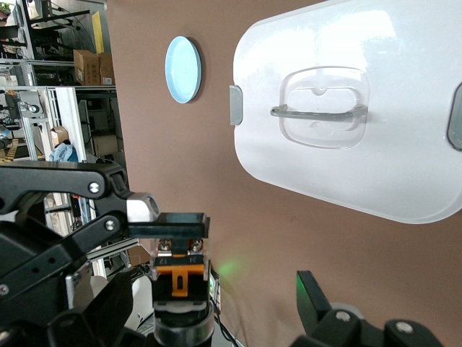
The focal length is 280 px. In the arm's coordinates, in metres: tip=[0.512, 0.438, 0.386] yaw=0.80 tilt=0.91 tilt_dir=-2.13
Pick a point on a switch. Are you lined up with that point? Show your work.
Switch: pixel (181, 285)
Going straight down, the gripper lands at: (214, 276)
Error right in the image ≈ 0.009 m, after correcting for the viewing angle (in raw pixels, the point is left of the landing spot)
Error up in the image ≈ 0.011 m, after correcting for the viewing angle (in raw pixels, the point is below the landing spot)
Image right, in the arm's axes = (cos(yaw), sin(yaw)) = (cos(0.80), sin(0.80)) = (0.697, 0.717)
Image up, in the arm's axes = (-sin(yaw), cos(yaw)) = (-0.717, 0.697)
Move = error right × image right + error up × image up = 0.009 × (0.697, 0.717) + 0.011 × (-0.717, 0.697) = (-0.002, 0.014) m
Goal = tip + move = (0.512, 0.438) + (-0.002, 0.014) = (0.510, 0.452) m
Distance to move = √((-0.002)² + 0.014²) = 0.014 m
Lined up (within 0.02 m)? 0.014 < 0.02, so yes
